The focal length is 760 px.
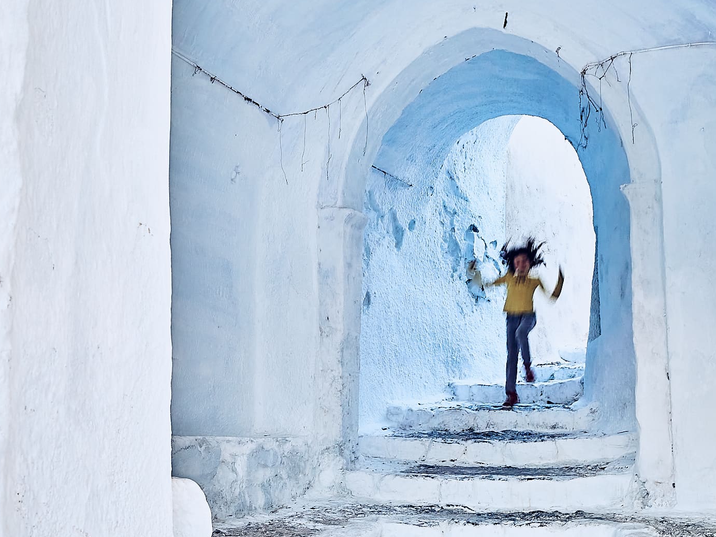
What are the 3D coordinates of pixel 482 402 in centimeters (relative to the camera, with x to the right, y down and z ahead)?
(130, 140, 798)

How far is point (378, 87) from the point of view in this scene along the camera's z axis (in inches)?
195

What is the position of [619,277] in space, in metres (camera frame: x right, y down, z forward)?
(2.10, 0.08, 6.21)

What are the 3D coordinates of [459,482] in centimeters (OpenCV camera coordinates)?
(58, 123, 437)

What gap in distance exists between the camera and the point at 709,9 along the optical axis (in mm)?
4189

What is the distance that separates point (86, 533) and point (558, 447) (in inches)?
172

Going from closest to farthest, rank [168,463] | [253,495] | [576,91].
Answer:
[168,463], [253,495], [576,91]

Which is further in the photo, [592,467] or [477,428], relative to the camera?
[477,428]

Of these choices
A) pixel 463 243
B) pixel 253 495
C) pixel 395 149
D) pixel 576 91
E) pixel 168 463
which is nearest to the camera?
pixel 168 463

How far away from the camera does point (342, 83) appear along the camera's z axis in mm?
5017

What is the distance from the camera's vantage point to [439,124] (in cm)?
765

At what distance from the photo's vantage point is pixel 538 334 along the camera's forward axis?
39.2 ft

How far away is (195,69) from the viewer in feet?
14.1

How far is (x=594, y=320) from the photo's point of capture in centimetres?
716

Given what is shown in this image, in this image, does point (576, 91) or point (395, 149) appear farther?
point (395, 149)

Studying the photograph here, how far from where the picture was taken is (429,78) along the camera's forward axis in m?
5.25

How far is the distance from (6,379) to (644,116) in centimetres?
404

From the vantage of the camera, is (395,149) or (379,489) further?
(395,149)

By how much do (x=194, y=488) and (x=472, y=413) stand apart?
4.80 m

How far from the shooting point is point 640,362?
4243 mm

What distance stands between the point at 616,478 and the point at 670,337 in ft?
2.79

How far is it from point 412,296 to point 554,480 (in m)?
4.15

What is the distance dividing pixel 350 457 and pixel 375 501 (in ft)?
1.46
